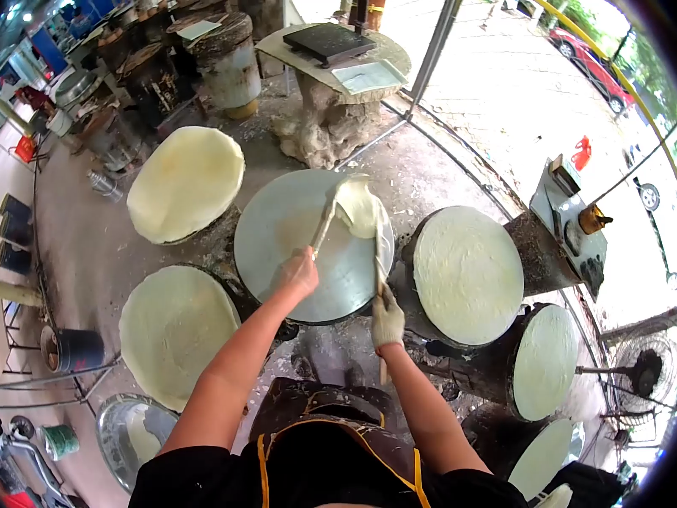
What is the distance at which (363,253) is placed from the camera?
62.7 cm

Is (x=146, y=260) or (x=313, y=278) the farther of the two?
(x=146, y=260)

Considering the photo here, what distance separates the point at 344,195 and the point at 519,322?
2.262 feet

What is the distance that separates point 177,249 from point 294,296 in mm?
1364

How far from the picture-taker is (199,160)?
622mm

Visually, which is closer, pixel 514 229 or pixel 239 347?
pixel 239 347

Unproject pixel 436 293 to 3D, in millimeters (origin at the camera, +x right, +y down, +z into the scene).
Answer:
(252, 99, 630)

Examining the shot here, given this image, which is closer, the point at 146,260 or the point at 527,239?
the point at 527,239

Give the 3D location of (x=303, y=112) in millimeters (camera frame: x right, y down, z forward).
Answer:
(-183, -805, 1306)

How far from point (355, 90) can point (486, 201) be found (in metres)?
1.369

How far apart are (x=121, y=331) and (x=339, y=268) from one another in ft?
2.066

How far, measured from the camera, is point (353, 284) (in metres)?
0.613

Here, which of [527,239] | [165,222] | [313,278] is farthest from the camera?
[527,239]

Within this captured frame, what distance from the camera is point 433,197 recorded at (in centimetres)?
169.3

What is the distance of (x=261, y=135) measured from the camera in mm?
1703

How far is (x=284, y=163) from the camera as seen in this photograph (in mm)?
1675

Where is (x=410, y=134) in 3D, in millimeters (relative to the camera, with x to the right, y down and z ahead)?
(572, -923, 1821)

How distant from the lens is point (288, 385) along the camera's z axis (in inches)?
29.66

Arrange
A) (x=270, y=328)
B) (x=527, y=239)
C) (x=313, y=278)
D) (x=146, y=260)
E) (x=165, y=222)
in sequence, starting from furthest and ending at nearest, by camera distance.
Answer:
(x=146, y=260) > (x=527, y=239) > (x=165, y=222) > (x=313, y=278) > (x=270, y=328)

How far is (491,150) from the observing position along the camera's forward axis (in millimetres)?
2102

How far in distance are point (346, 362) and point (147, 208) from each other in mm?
1199

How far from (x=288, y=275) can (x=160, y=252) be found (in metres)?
1.408

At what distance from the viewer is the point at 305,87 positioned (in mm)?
1173
